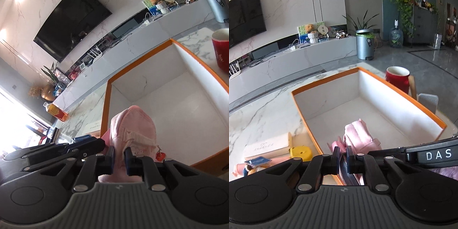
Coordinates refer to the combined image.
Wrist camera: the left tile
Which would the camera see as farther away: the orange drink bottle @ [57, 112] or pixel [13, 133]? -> pixel [13, 133]
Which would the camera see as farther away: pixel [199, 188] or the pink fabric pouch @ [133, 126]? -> pink fabric pouch @ [133, 126]
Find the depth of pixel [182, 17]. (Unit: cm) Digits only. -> 115.0
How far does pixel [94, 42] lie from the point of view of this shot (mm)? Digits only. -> 1852
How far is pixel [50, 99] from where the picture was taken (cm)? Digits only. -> 257.5
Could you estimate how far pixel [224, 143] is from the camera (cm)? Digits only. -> 17.3
